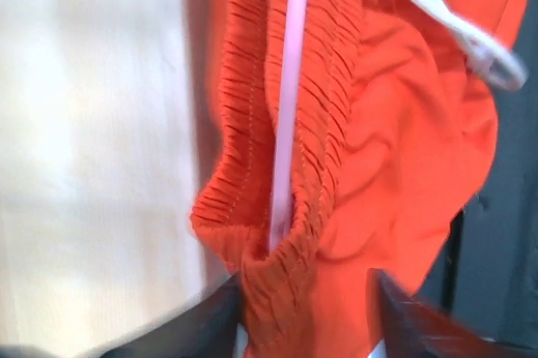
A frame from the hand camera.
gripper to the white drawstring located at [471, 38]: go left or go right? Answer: right
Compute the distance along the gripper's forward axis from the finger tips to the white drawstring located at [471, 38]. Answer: about 0.121 m
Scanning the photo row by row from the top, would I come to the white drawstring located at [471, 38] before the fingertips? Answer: yes
